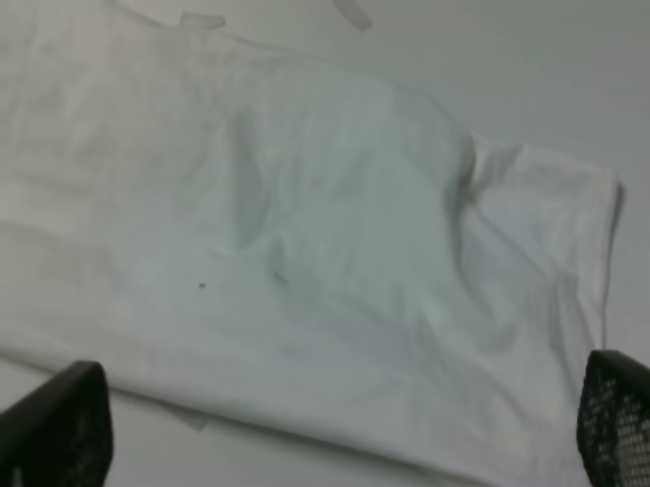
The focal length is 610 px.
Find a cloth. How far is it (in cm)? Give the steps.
Pixel: (278, 242)
Edge pixels: (233, 417), (333, 68)
Size in pixels = √((333 - 233)² + (417 - 68)²) = 363 px
Physical size ≈ 24.4 cm
Depth = focal length × physical size / size in pixels = 610 × 24.4 / 363 = 41.0 cm
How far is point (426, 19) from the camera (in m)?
0.450
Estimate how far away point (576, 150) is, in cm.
42.5
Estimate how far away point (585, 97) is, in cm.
43.5
